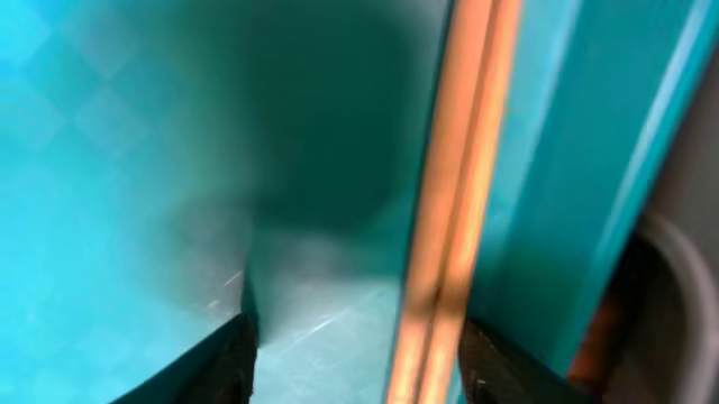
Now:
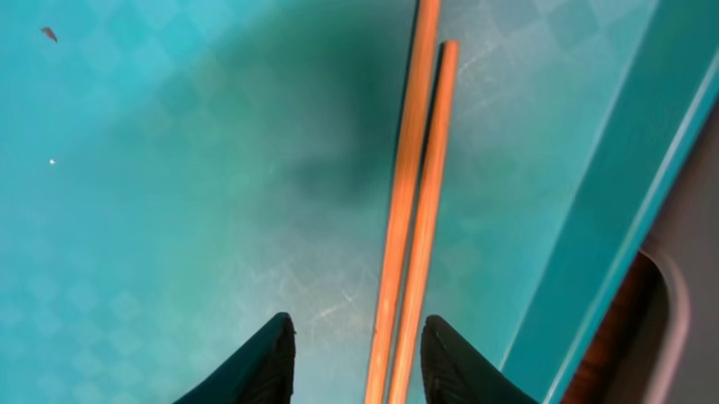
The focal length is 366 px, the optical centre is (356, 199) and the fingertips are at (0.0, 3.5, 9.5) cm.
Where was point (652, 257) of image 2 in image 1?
[649, 234]
